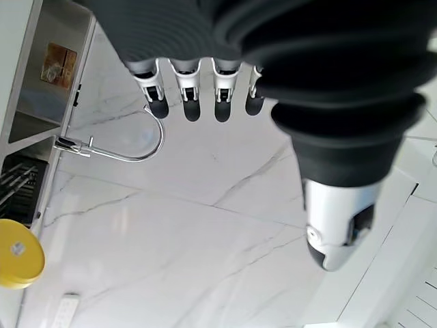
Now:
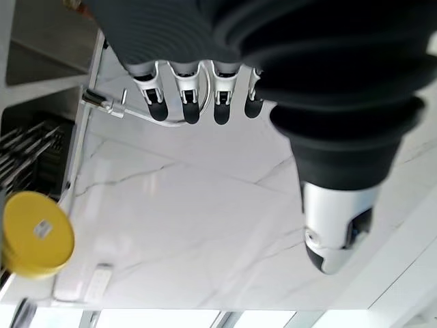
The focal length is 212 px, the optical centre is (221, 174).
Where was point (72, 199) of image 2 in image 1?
[41, 229]
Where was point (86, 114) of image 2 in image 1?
[57, 156]
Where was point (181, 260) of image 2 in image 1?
[147, 283]
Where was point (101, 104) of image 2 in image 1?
[71, 147]
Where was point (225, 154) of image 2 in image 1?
[181, 182]
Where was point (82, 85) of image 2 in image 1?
[56, 134]
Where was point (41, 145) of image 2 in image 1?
[21, 181]
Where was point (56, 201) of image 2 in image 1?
[28, 228]
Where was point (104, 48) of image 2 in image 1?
[74, 105]
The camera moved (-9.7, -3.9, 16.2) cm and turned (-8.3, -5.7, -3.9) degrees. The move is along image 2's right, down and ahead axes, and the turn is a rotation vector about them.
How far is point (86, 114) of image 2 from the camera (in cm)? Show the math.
Match in image 1: (57, 156)
Lens distortion: small
Without the rotation = (57, 156) rotated by (8.3, 5.7, 3.9) degrees = (87, 117)
Shift in y = 117 - 114 = 3 px, too small to triangulate
Estimated depth: about 59.3 cm
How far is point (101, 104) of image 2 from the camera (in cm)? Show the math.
Match in image 1: (71, 147)
Lens distortion: small
Without the rotation = (71, 147) rotated by (8.3, 5.7, 3.9) degrees = (100, 108)
Shift in y = 108 - 104 = 4 px, too small to triangulate
Estimated depth: about 49.3 cm
